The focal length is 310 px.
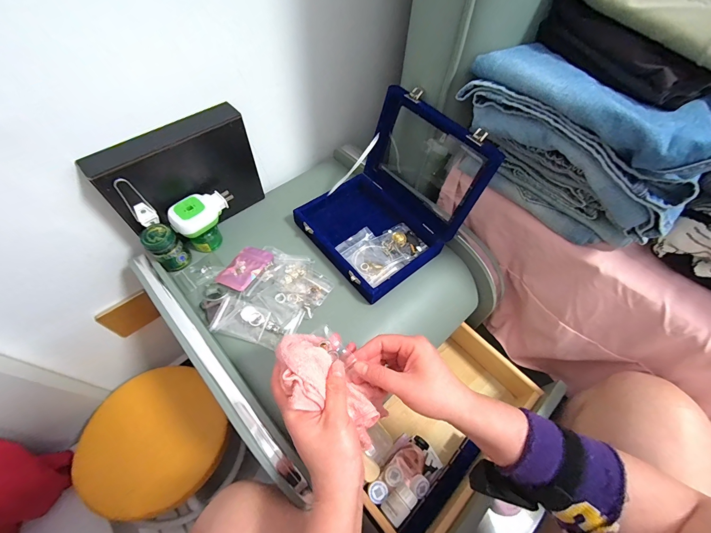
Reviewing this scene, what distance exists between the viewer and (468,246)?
1.704 ft

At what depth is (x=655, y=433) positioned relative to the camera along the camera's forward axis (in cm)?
37.5

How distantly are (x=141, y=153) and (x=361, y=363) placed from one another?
0.384 meters

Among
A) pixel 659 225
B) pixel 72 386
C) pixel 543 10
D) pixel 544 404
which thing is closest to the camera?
pixel 659 225

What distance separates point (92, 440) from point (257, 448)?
0.460 meters

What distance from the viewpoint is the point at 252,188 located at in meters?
0.535

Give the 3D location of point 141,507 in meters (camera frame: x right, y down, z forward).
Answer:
(-0.356, 0.401, 0.523)

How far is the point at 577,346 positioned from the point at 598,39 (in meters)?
0.418

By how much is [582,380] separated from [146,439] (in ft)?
2.657

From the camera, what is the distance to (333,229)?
1.739 ft

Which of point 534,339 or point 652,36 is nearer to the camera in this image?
point 652,36

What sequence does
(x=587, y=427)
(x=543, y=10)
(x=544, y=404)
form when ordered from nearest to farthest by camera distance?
1. (x=543, y=10)
2. (x=587, y=427)
3. (x=544, y=404)

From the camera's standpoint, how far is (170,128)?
42.9 cm

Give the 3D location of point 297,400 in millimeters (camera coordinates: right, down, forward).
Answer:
(-53, 123, 287)

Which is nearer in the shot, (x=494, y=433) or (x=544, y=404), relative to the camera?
(x=494, y=433)

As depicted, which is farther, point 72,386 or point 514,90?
point 72,386

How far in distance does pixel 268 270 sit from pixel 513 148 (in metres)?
0.398

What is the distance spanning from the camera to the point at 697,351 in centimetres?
39.2

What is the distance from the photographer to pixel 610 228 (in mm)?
409

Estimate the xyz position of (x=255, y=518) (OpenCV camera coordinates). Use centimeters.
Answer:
(-10.9, 27.7, 34.4)

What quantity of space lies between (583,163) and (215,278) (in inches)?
19.70

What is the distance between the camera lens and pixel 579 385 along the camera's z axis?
55.8 centimetres

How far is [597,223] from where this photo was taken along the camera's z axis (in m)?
0.415
